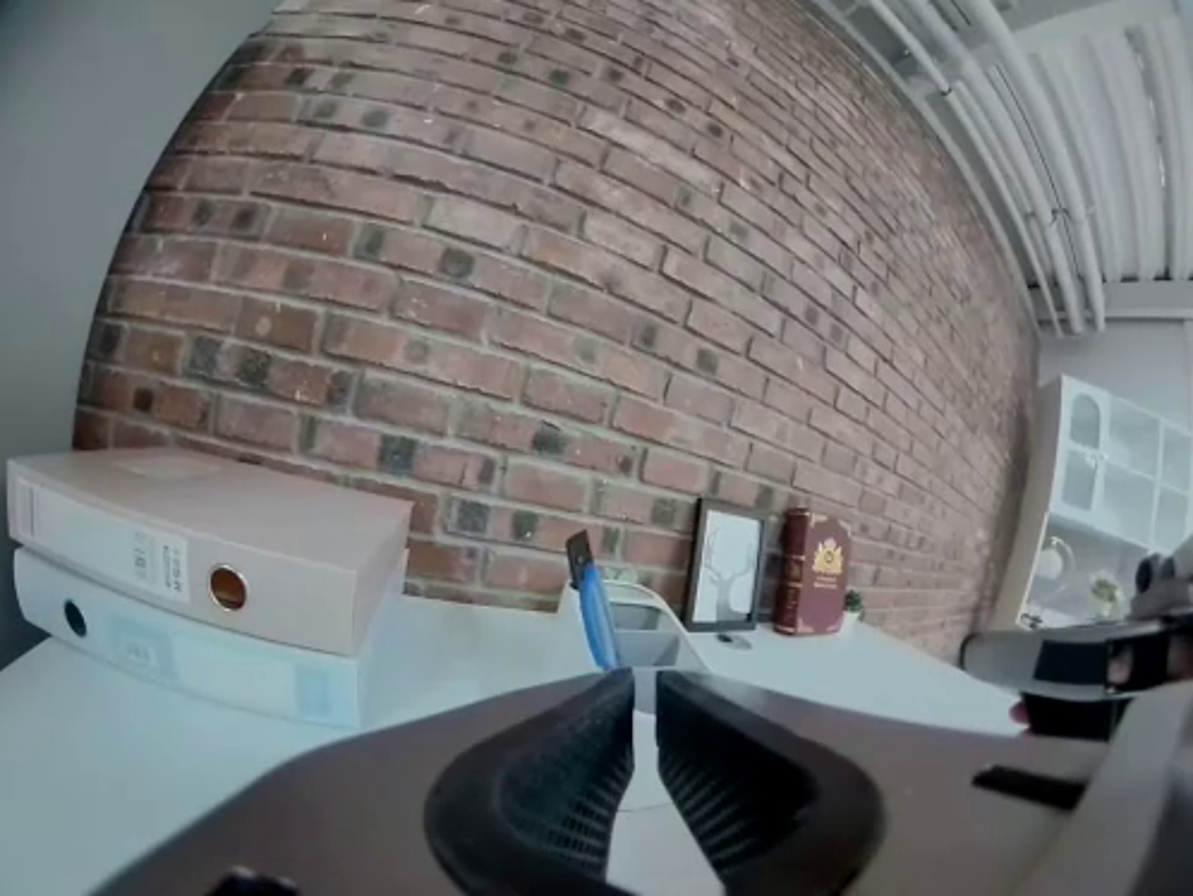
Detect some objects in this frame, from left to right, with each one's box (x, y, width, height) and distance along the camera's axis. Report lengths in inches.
white desk organizer: [556, 580, 153, 91]; 11.5 in
dark red book: [774, 508, 76, 127]; 23.7 in

